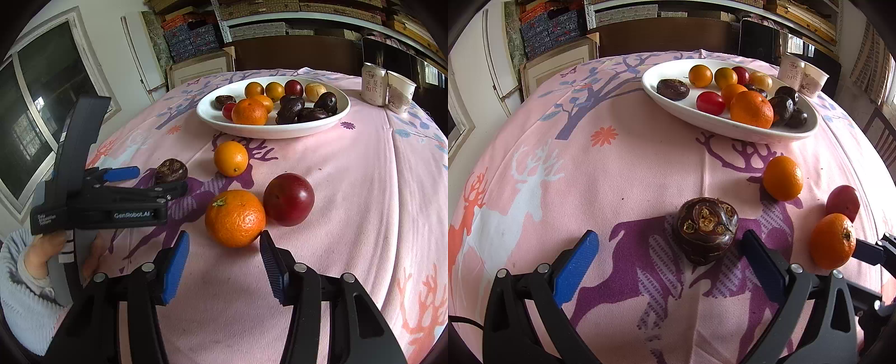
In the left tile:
[request] What gripper opening do I need for the smaller orange at pixel x=231, y=158?
1: 21 mm
2: 36 mm
3: 60 mm
4: 13 mm
[reply] 2
[request] Along the viewing direction, how far away is the red plum at pixel x=289, y=199?
1: 112 mm
2: 193 mm
3: 38 mm
4: 65 mm
[reply] 1
[request] How far off is the smaller orange at pixel x=231, y=158 from whoever took this picture?
1: 166 mm
2: 250 mm
[reply] 1
[request] The white oval plate at pixel x=268, y=130 vs the large orange at pixel x=235, y=218, which is nearer the lens?
1: the large orange
2: the white oval plate
[reply] 1
